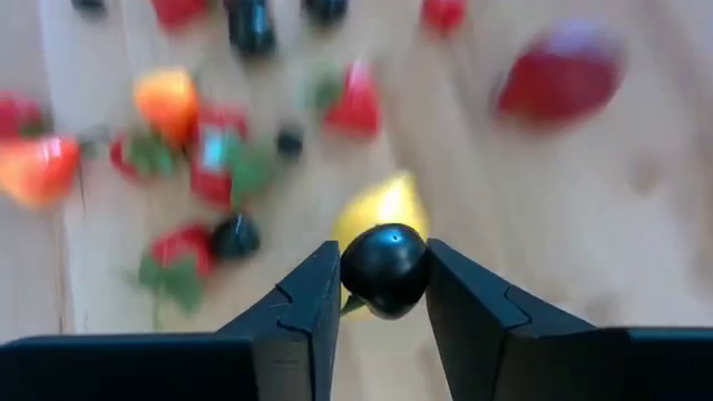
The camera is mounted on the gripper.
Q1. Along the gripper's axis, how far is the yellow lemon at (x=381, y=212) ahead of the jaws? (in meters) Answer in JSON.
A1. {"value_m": 0.050}

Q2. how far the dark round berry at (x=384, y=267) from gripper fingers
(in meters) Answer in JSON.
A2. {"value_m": 0.018}

